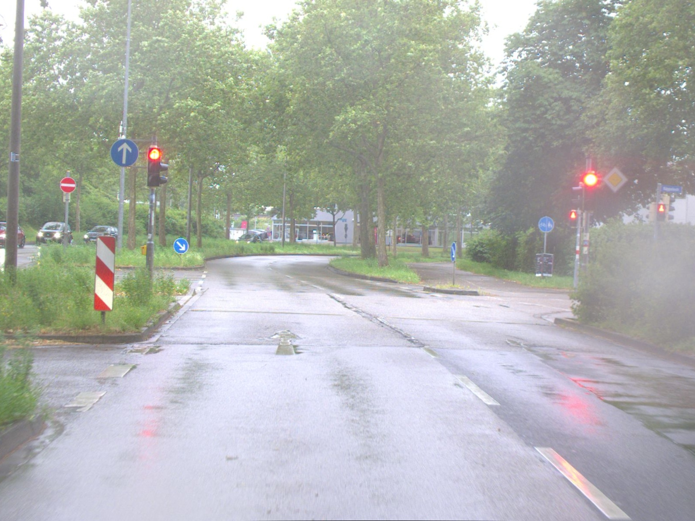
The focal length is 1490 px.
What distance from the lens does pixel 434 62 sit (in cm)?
6201

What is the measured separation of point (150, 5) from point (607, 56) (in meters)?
20.9

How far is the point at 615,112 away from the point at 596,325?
37963 mm

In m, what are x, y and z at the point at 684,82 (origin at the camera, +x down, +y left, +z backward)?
(-6.67, -12.69, -55.91)

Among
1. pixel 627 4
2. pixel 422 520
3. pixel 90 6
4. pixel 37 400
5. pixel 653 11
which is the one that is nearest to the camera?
pixel 422 520

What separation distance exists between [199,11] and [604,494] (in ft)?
193

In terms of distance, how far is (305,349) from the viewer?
19.3 m

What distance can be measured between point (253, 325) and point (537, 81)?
4535 centimetres

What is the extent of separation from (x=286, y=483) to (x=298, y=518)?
1.09 m

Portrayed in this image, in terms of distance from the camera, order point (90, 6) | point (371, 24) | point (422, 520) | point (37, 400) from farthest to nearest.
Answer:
point (90, 6), point (371, 24), point (37, 400), point (422, 520)

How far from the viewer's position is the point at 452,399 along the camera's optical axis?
13.9 meters

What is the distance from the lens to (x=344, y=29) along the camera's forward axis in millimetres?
63241

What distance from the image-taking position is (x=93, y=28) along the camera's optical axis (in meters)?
63.2

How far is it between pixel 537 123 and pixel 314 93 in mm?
10591

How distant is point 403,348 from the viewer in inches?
774

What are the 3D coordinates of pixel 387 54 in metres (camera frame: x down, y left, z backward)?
(-9.23, -1.81, -67.08)

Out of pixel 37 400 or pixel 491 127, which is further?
pixel 491 127

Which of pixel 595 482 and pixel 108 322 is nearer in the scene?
pixel 595 482

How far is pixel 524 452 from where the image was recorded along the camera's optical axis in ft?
34.6

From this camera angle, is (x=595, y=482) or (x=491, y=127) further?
(x=491, y=127)

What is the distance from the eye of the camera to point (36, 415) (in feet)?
34.7

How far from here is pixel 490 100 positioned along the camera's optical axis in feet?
224

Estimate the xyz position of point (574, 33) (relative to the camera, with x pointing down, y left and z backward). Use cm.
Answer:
(-1072, -1082, -7055)
